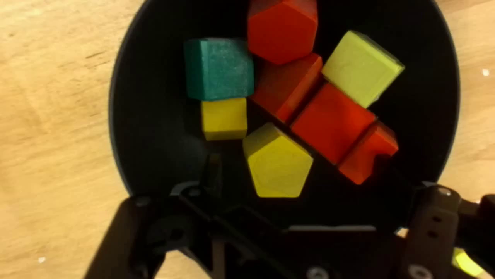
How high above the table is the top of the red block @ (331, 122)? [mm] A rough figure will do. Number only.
47

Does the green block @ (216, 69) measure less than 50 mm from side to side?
yes

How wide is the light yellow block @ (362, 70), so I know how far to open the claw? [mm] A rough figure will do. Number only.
33

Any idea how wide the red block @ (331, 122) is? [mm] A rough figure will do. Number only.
34

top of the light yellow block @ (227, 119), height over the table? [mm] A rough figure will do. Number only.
27

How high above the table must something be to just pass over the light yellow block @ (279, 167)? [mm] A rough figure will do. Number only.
45

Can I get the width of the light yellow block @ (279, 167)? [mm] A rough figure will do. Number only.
35

